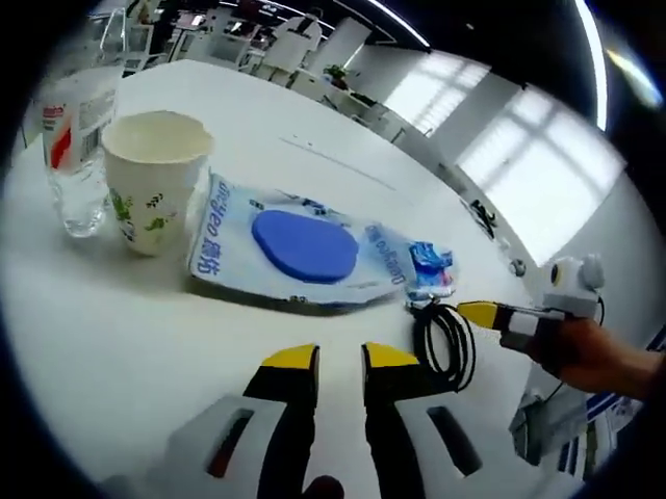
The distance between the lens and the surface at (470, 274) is 18.1 inches.
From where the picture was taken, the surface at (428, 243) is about 14.7 inches away.
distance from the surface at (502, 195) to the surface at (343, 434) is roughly 109.7 inches
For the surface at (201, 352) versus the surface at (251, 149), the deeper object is the surface at (251, 149).
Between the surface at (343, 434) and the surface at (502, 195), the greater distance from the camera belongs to the surface at (502, 195).
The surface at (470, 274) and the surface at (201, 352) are 21.0 inches apart.
